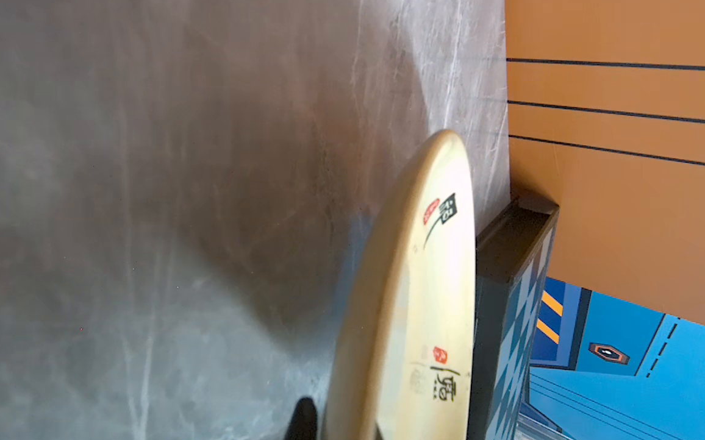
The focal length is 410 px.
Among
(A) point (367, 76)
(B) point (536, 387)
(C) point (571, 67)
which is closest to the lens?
(A) point (367, 76)

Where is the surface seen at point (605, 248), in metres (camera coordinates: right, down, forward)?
(0.239, 0.024, 0.403)

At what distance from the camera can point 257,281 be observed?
12.5 centimetres

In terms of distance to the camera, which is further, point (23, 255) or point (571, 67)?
point (571, 67)

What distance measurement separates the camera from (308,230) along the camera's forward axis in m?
0.140

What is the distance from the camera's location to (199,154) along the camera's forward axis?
97 mm

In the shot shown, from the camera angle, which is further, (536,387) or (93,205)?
(536,387)

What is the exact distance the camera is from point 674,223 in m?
0.339

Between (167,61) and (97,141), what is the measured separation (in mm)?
21

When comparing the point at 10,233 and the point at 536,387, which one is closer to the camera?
the point at 10,233

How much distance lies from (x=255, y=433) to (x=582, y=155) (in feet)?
1.015

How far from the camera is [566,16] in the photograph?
10.08 inches

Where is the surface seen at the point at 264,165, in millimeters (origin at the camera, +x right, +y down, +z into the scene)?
(-25, -15, 116)

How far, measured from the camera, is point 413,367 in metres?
0.175

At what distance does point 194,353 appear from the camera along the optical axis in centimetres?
11.2

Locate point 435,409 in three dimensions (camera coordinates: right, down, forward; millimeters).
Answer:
(34, 74, 181)

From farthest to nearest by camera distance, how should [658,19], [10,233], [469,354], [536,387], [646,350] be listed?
[536,387], [646,350], [658,19], [469,354], [10,233]

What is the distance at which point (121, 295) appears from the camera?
0.294ft

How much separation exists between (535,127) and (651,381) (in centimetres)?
41.1

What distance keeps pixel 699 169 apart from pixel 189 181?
1.124 feet

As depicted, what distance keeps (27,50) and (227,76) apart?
41 millimetres

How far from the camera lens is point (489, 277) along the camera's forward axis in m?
0.283

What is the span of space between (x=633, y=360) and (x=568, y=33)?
43.8 centimetres
